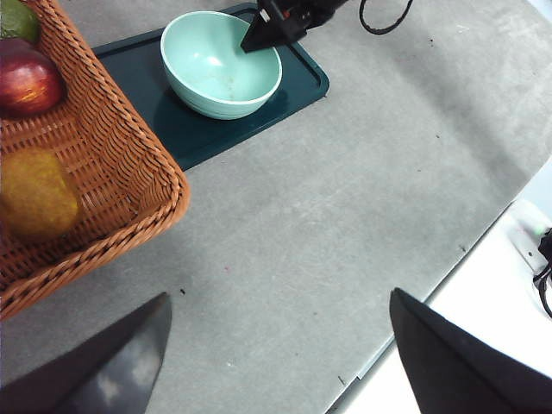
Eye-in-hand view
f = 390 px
With respect to the gripper, is the golden fruit seen at (34, 193) located on the left or on the right?
left
does the gripper need to shift right to line up with the wicker basket seen at (130, 164)
(Y/N)
N
Ignoring left-right and up-down, how far ahead of the fingers along the gripper's pointing direction is the wicker basket seen at (130, 164)?
about 218 mm
